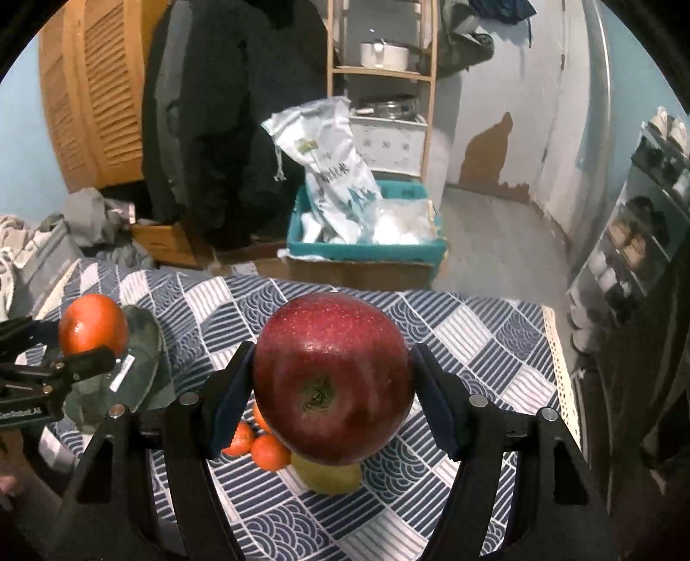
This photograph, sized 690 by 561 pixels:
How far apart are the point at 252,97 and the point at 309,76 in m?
0.186

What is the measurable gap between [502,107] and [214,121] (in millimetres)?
1513

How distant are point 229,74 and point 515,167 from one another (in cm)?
167.2

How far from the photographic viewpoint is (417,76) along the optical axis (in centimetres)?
54.6

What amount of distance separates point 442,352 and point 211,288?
0.384 m

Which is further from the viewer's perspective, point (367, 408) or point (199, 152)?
point (199, 152)

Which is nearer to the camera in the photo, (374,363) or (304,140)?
(374,363)

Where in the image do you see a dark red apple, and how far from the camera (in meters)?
(332, 376), 0.086 meters

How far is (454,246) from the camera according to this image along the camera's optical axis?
1.134 metres

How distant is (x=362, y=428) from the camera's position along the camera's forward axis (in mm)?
83

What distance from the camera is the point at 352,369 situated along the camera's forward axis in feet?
0.283

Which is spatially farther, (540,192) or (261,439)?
(540,192)

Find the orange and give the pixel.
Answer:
[93,330]

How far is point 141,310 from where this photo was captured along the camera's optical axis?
1.205 ft

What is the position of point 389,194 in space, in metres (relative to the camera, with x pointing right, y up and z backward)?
(0.158, 0.239, -0.720)

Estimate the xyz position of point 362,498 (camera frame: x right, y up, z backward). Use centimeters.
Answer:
(3.3, -24.9, -22.5)

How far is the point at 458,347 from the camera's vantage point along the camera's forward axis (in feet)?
1.189

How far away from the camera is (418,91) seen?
76.4cm

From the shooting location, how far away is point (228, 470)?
0.786ft
